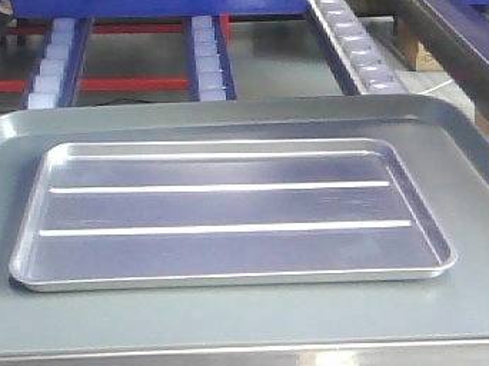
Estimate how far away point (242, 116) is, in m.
0.527
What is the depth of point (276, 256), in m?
0.387
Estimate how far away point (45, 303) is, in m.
0.363
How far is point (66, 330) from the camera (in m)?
0.346
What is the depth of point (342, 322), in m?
0.347
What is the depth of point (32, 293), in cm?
36.7
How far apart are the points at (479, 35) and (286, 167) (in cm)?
28.0
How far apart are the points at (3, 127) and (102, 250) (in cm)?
16.8
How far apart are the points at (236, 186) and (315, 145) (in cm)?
7.0
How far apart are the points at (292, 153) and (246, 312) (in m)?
0.162
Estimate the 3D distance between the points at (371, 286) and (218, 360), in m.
0.100
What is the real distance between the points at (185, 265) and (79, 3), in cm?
45.0
